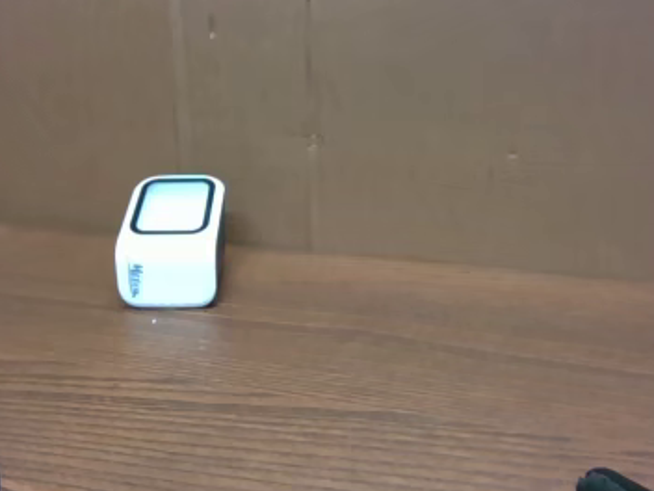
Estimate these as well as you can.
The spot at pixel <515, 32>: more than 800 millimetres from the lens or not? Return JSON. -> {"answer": false}
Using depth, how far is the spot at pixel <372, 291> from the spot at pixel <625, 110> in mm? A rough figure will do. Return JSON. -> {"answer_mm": 271}
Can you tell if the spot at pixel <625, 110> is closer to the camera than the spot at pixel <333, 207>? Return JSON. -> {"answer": true}
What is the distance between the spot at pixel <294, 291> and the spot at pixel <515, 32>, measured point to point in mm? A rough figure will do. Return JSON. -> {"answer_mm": 302}
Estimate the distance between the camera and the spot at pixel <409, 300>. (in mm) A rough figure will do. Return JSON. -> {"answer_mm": 558}
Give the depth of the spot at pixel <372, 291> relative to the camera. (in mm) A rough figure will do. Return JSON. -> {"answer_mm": 573}
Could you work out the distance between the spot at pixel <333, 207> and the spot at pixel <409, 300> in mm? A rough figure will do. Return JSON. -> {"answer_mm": 141}
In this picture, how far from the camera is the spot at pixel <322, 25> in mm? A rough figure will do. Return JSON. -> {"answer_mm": 578}
